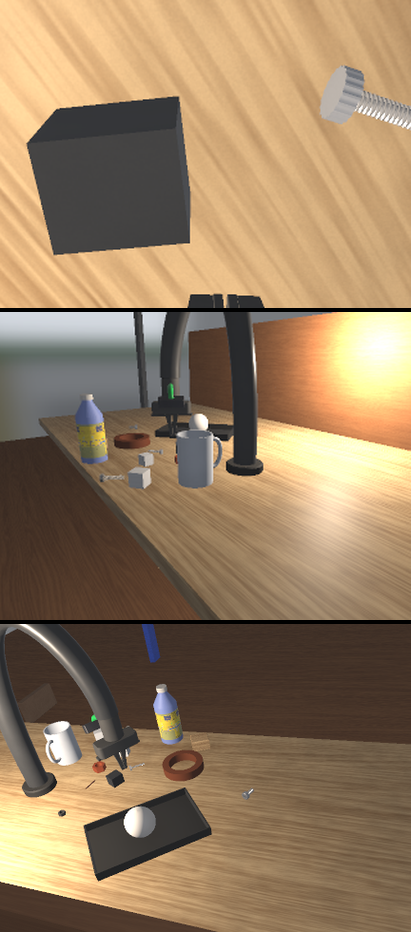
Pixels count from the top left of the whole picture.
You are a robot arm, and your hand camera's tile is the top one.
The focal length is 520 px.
**Estimate how much forward motion is left before the fingertips come level with the bolt. Give it in inches.**
1.1

**Given the wrist camera frame, should the end effector be moved up or down to point directly at the bolt?**
up

**Which way should you move, and how far in each direction, so you point directly at the block (inches)? Use signs: + is right and up.**
[-1.0, 1.0]

